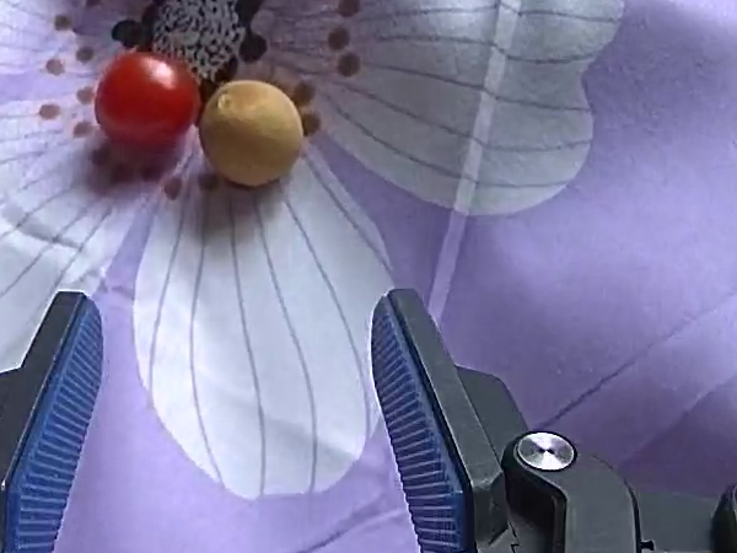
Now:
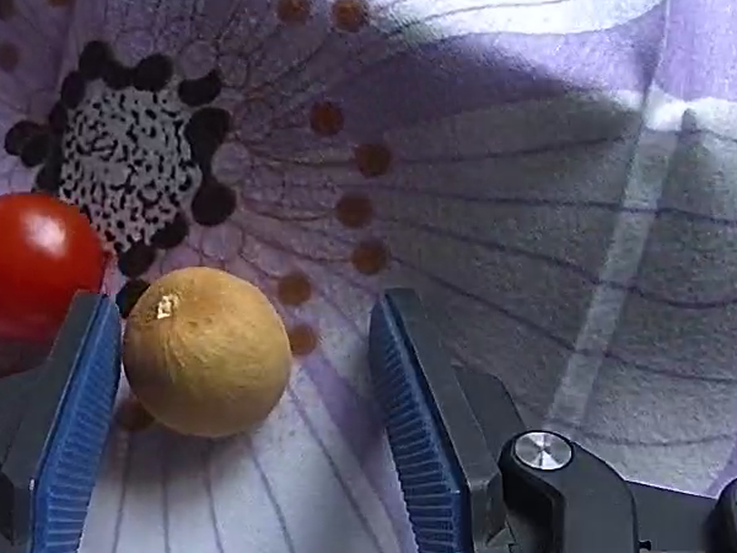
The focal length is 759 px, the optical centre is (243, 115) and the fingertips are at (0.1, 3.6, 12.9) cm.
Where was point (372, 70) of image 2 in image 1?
out of view
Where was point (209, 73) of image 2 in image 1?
out of view
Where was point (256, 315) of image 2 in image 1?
[279, 103]
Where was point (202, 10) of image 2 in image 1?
out of view
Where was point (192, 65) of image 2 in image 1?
out of view
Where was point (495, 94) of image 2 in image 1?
out of view
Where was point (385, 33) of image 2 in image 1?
out of view
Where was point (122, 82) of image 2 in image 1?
out of view
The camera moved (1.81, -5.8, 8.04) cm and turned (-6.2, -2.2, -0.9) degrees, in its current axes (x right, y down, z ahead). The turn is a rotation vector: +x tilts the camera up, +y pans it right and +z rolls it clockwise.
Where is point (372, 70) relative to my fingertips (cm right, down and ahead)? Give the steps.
In image 1: out of view, so can't triangulate
Depth by eye ≈ 12.0 cm
Right of the camera = (x - centre x) × depth / focal length = (372 - 243) × 12.0 / 759 = 2.0 cm
Down from the camera = (y - centre y) × depth / focal length = (70 - 115) × 12.0 / 759 = -0.7 cm
From the fingertips = (right, down, depth) - fingertips = (2.0, -0.7, 12.0) - (0.1, 3.6, 12.9) = (1.9, -4.3, -0.9) cm
Would the fingertips close on that exact spot? no
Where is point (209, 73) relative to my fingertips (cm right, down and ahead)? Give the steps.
In image 1: out of view, so can't triangulate
Depth by eye ≈ 13.3 cm
Right of the camera = (x - centre x) × depth / focal length = (209 - 243) × 13.3 / 759 = -0.6 cm
Down from the camera = (y - centre y) × depth / focal length = (73 - 115) × 13.3 / 759 = -0.7 cm
From the fingertips = (right, down, depth) - fingertips = (-0.6, -0.7, 13.3) - (0.1, 3.6, 12.9) = (-0.7, -4.3, 0.4) cm
Would the fingertips close on that exact spot? no
